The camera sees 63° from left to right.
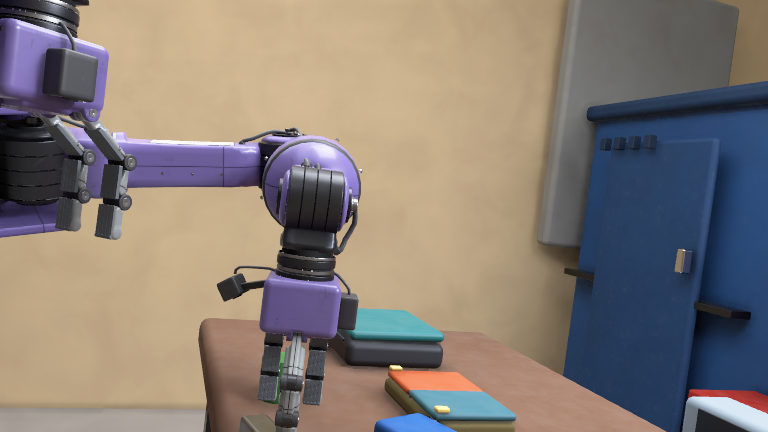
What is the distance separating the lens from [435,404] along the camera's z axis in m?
0.868

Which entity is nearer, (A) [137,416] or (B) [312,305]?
(B) [312,305]

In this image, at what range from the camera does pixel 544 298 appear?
3.530 meters

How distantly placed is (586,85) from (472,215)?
919mm

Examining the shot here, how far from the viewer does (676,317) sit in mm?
2555

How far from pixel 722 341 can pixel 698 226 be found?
45.7 cm

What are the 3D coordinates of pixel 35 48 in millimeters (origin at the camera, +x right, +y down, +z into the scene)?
(-260, -125, 471)

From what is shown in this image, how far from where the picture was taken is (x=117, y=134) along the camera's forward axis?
3.032 feet

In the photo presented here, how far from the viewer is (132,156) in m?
0.566

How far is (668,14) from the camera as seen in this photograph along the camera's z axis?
3.486 metres

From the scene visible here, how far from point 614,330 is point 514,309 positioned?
674mm

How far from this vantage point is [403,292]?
325.9cm

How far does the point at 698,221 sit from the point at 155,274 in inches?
91.65

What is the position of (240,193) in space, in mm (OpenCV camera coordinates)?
(-674, -106, 2963)

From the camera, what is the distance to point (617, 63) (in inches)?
134.03

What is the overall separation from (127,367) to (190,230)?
678 millimetres

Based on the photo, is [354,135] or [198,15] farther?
[354,135]

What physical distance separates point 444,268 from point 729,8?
223.5 centimetres

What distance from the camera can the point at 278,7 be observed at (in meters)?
2.956

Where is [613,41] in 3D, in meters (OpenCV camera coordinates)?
(1.231, -0.936, 3.386)

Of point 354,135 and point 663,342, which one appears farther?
point 354,135

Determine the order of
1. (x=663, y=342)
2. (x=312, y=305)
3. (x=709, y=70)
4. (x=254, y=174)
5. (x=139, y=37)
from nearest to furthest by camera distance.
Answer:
(x=312, y=305) → (x=254, y=174) → (x=663, y=342) → (x=139, y=37) → (x=709, y=70)

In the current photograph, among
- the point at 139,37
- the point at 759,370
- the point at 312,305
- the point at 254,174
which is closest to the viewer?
the point at 312,305
